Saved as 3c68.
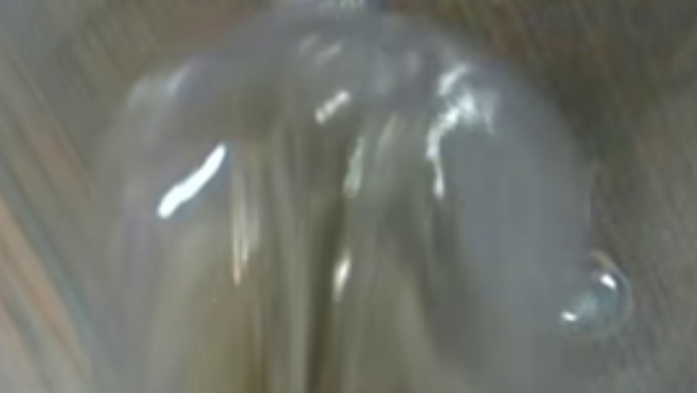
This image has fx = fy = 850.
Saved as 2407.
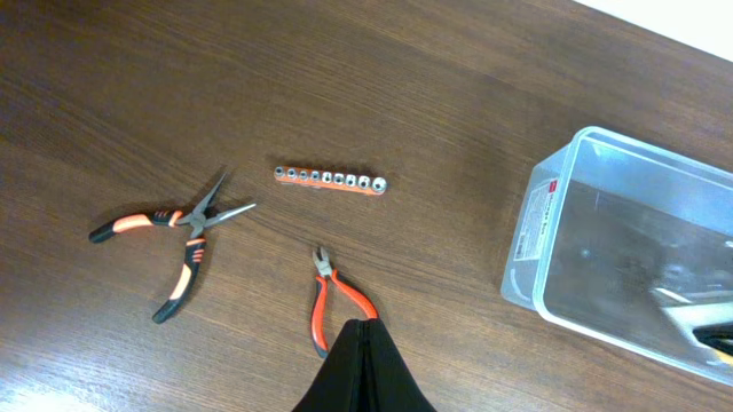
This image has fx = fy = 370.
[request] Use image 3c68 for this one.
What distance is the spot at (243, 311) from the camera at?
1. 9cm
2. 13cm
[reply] 2. 13cm
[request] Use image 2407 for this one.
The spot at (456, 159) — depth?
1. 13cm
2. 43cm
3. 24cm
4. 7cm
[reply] 2. 43cm
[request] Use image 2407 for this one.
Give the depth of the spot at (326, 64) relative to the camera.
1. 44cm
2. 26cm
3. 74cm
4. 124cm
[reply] 1. 44cm
